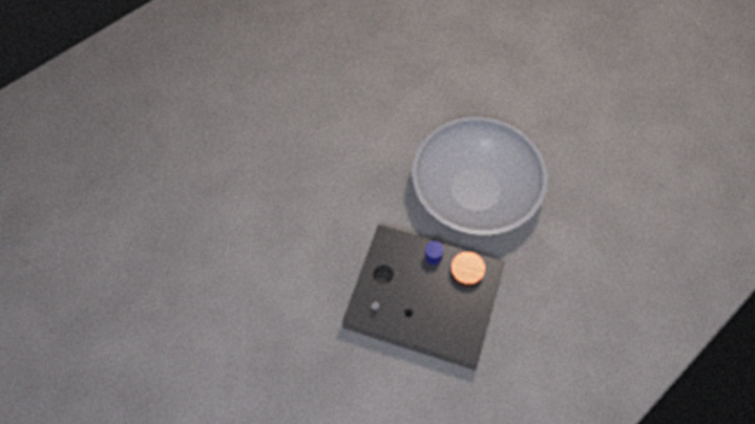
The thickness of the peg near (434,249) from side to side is 1.7 cm.
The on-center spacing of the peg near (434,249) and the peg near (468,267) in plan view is 3.6 cm.
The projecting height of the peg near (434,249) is 1.9 cm.
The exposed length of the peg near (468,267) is 1.2 cm.
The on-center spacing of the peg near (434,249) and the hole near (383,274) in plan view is 5.3 cm.
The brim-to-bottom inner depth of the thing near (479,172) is 3.4 cm.
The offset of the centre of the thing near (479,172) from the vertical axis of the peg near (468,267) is 10.4 cm.
